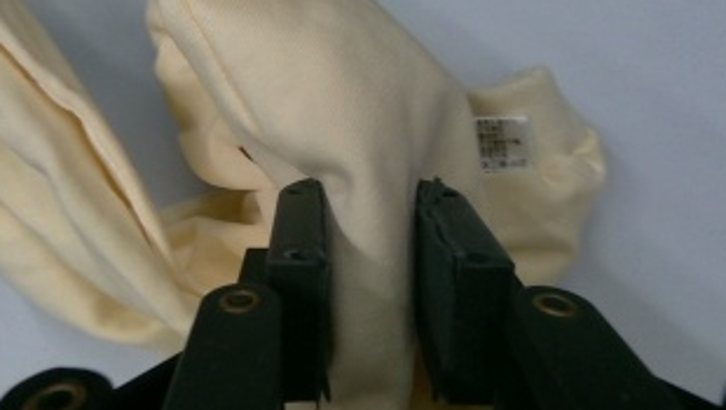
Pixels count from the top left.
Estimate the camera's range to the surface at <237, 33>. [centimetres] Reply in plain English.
About 8.7 cm.
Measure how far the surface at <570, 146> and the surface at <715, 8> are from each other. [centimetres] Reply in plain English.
~9.9 cm
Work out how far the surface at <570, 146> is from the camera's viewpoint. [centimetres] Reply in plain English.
Somewhere near 16.7 cm.
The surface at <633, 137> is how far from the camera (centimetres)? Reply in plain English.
That's 19.2 cm.
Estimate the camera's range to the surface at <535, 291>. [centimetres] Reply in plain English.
I'd say 7.4 cm.
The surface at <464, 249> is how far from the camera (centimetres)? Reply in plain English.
I'd say 7.7 cm.
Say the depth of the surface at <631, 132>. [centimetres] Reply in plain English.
It's 19.3 cm away.
